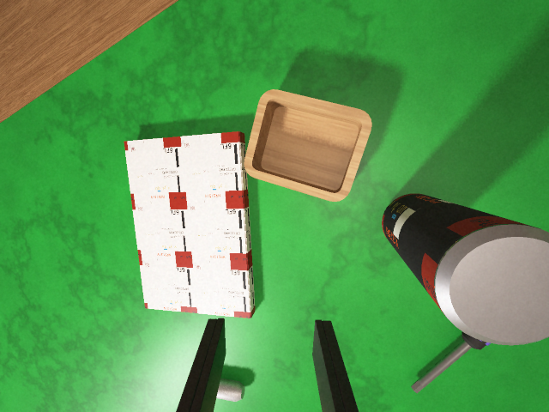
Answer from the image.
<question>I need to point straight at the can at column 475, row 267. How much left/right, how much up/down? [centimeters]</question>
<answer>Right by 8.4cm, up by 2.1cm</answer>
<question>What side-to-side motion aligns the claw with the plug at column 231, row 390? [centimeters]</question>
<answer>Left by 4.7cm</answer>
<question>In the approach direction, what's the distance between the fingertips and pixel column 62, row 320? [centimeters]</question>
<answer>About 21.6cm</answer>
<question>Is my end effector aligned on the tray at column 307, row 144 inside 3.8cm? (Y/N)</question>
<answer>N</answer>
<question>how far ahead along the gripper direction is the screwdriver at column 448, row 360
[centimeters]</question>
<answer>About 10.2cm</answer>
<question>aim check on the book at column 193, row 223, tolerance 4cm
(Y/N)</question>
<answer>N</answer>
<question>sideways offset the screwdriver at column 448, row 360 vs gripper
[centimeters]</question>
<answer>Right by 16.1cm</answer>
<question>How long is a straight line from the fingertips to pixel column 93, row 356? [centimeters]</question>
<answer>About 39.1cm</answer>
